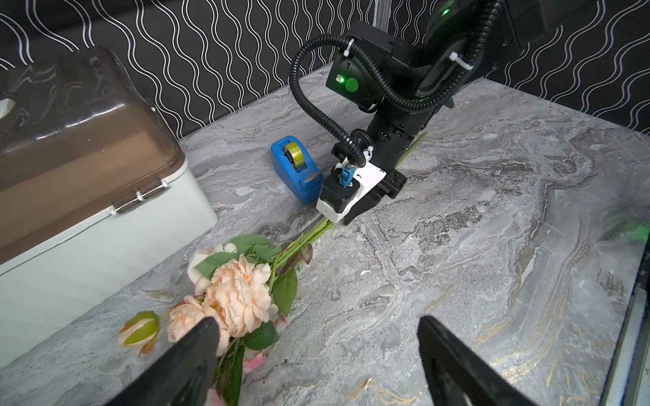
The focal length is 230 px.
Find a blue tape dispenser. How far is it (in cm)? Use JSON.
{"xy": [296, 170], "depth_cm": 37.6}
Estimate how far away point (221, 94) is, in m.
0.530
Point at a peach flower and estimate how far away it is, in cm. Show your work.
Pixel: (238, 295)
Edges: (224, 264), (263, 322)
Apparent span = √((263 − 224)² + (322 − 264)²) = 70 px
True span ≈ 6.5 cm
Depth = focal length × true span / apparent span = 230 × 6.5 / 70 = 21.4 cm
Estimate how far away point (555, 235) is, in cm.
32.7
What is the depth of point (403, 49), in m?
0.231
